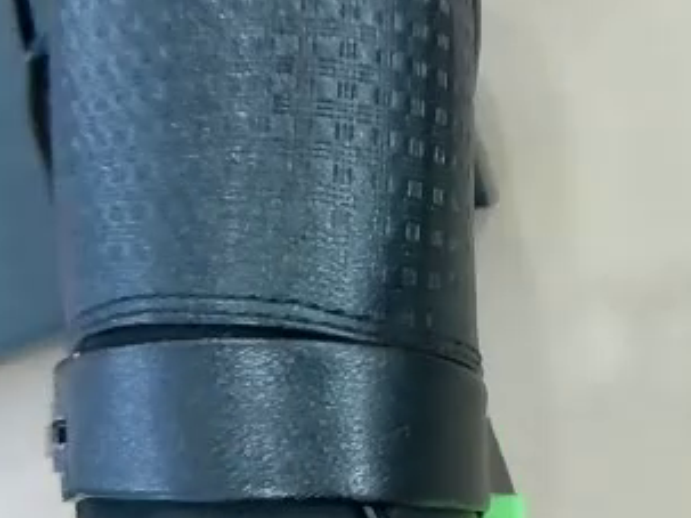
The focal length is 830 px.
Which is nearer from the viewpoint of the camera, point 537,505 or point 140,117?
point 140,117

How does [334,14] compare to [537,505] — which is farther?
[537,505]

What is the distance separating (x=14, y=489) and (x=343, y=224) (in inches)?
20.17

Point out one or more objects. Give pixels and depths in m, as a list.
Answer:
- held shoe [267,106]: 0.105 m
- black shoe [267,151]: 0.104 m

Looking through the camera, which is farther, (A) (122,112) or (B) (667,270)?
(B) (667,270)

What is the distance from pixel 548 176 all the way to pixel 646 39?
3.95 inches

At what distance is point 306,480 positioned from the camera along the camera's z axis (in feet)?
0.320

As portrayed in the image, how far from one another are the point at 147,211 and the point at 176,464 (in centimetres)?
3.2

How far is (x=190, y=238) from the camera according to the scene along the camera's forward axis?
103mm

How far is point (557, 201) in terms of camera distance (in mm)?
447

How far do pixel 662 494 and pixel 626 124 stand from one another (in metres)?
0.206

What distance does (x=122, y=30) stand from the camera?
0.359ft

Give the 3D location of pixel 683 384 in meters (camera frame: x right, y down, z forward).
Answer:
(0.180, 0.066, 0.414)

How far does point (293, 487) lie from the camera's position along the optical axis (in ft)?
0.319

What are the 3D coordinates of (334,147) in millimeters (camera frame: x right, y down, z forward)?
(-2, -14, 106)

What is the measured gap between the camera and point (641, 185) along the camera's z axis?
0.434 metres

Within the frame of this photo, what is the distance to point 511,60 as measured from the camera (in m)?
0.465

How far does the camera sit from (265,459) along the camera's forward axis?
0.097 m
